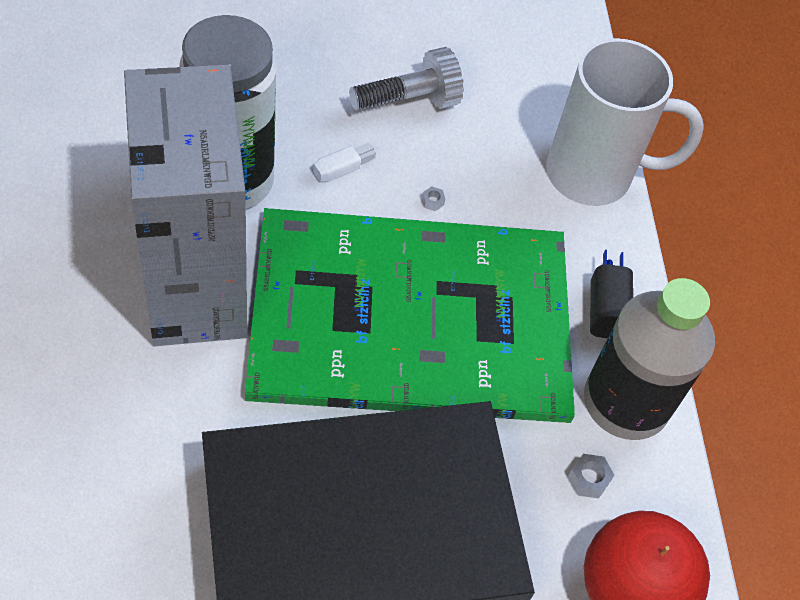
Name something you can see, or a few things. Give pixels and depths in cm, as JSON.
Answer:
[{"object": "book", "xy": [410, 316], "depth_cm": 86.3}, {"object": "mug", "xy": [610, 132], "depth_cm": 87.4}]

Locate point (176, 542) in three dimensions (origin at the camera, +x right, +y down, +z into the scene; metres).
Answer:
(-0.145, 0.157, 0.769)

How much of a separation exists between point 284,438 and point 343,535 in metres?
0.075

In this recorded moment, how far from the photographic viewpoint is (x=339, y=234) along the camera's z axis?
0.895m

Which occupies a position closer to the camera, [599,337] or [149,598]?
[149,598]

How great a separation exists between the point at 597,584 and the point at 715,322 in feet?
3.697

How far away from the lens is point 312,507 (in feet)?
2.419

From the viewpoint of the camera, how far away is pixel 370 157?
94.3 centimetres

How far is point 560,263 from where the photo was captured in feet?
2.958

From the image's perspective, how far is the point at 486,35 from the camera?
103.7 cm

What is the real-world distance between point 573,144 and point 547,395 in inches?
7.84

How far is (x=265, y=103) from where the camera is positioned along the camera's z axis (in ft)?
2.692

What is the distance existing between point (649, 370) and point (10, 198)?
1.604 ft

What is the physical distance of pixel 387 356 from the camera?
84.4 centimetres

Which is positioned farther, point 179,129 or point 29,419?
point 29,419

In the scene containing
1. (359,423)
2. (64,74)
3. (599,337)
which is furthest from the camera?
(64,74)

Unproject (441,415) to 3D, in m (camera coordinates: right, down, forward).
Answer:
(0.027, 0.076, 0.780)

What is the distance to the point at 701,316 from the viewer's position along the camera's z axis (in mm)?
736
